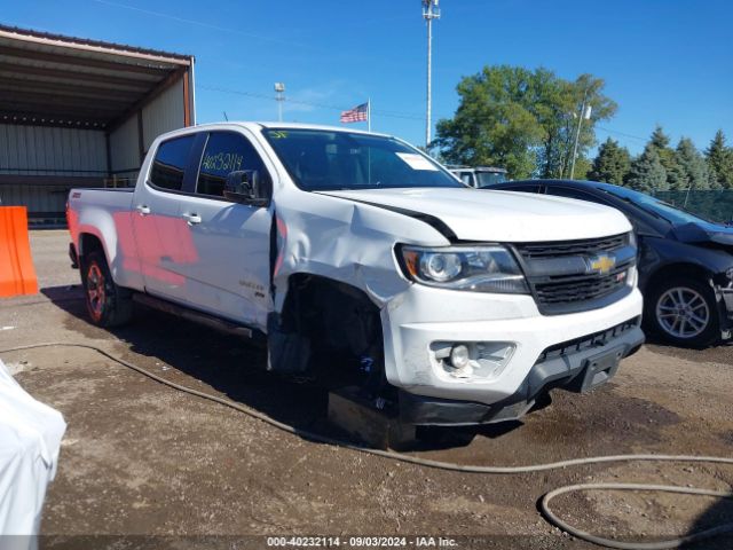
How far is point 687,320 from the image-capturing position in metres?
5.71

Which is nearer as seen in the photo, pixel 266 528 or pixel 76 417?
pixel 266 528

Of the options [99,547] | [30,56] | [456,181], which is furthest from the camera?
[30,56]

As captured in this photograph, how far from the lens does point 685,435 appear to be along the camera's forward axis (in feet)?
12.2

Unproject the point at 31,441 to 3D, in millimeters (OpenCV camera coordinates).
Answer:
(-1016, 505, 1800)

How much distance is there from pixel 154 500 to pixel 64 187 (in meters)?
32.6

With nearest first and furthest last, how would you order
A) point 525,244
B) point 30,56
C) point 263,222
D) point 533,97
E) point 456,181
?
point 525,244 < point 263,222 < point 456,181 < point 30,56 < point 533,97

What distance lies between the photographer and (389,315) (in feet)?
9.64

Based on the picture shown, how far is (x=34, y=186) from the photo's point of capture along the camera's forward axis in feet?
100

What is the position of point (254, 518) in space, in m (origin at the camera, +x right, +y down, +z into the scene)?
(-0.51, 1.12, 2.72)

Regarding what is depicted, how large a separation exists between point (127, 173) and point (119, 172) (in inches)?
52.1

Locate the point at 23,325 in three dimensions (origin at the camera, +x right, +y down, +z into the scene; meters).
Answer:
(-3.77, 0.56, 6.52)

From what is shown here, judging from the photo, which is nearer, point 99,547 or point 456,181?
point 99,547

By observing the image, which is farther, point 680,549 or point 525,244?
point 525,244

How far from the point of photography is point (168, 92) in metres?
22.8

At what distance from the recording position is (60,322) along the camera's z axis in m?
6.67

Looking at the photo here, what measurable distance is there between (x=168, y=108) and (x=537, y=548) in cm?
2338

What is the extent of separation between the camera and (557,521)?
2691mm

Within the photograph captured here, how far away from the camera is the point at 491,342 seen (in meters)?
2.86

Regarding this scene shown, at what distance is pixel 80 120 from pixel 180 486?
3285cm

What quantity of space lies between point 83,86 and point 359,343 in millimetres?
25646

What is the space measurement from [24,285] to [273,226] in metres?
6.23

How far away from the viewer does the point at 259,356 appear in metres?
5.30
